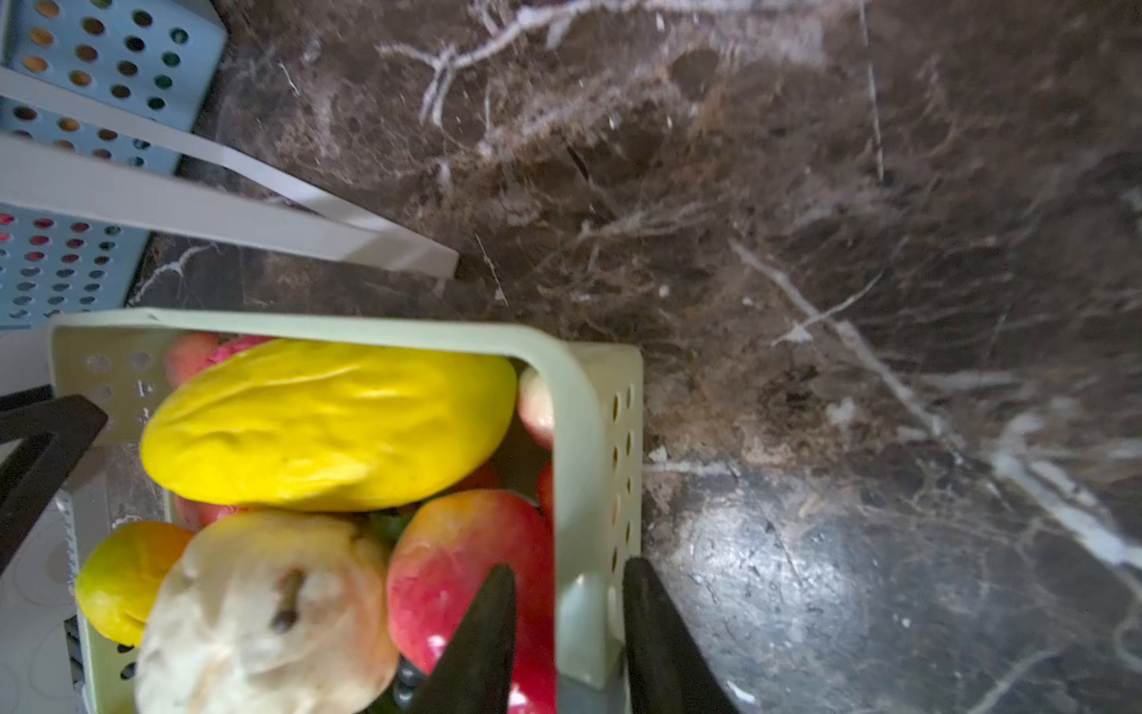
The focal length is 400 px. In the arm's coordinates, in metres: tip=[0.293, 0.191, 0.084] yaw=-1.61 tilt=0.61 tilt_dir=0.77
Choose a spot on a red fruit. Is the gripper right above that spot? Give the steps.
Red fruit: pixel (470, 531)
Spot straight below the gripper: (646, 481)
Gap right in the image ≈ -0.030 m
Gap up in the image ≈ 0.004 m
Image right, in the arm's axes = (cos(yaw), sin(yaw)) = (cos(-1.61), sin(-1.61)) = (-0.039, -0.999)
Image up, in the arm's axes = (-sin(yaw), cos(yaw)) = (0.999, -0.039)
Move = gap right * image right + gap up * image up = -0.030 * (-0.039, -0.999) + 0.004 * (0.999, -0.039) = (0.005, 0.030) m
Target = tip + move = (0.293, 0.191) + (0.005, 0.030) = (0.298, 0.221) m
Length of the move = sqrt(0.005^2 + 0.030^2) = 0.030 m
Lined up (within 0.02 m)? 0.030 >= 0.02, so no
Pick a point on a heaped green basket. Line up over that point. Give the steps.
Heaped green basket: pixel (109, 348)
Spot straight below the gripper: (646, 481)
Gap right in the image ≈ -0.266 m
Gap up in the image ≈ 0.048 m
Image right, in the arm's axes = (cos(yaw), sin(yaw)) = (cos(-1.61), sin(-1.61)) = (-0.039, -0.999)
Image up, in the arm's axes = (-sin(yaw), cos(yaw)) = (0.999, -0.039)
Move = gap right * image right + gap up * image up = -0.266 * (-0.039, -0.999) + 0.048 * (0.999, -0.039) = (0.058, 0.264) m
Target = tip + move = (0.293, 0.191) + (0.058, 0.264) = (0.351, 0.455) m
Length of the move = sqrt(0.058^2 + 0.264^2) = 0.270 m
Already lined up (within 0.02 m)? 0.270 >= 0.02, so no
